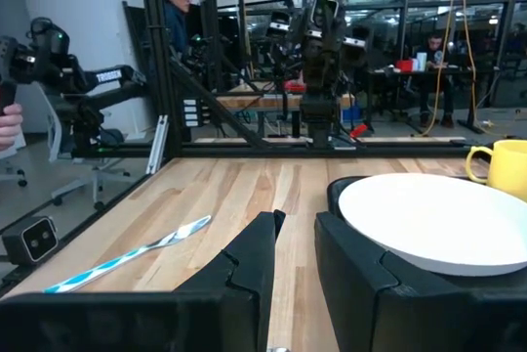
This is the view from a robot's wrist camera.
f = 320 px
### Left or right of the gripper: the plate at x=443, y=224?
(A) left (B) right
B

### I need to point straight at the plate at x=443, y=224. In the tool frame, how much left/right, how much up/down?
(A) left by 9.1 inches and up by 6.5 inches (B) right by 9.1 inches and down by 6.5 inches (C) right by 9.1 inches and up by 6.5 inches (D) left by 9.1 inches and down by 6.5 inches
B

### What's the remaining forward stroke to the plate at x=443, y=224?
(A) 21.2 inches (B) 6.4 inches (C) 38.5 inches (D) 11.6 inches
D

